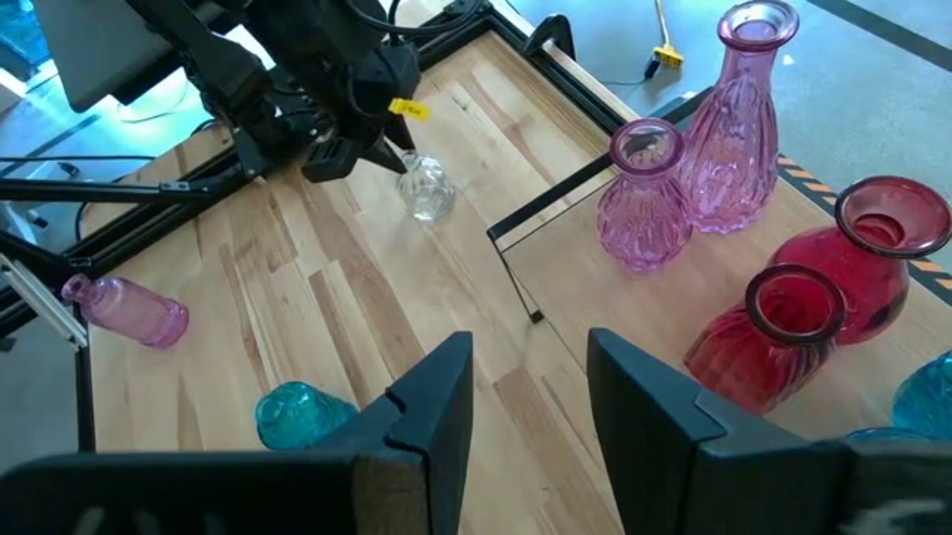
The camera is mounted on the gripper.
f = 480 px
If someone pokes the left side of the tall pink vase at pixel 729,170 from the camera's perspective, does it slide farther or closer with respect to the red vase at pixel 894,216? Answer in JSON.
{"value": "closer"}

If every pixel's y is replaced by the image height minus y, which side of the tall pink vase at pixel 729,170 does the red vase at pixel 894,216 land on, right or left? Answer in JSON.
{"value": "right"}

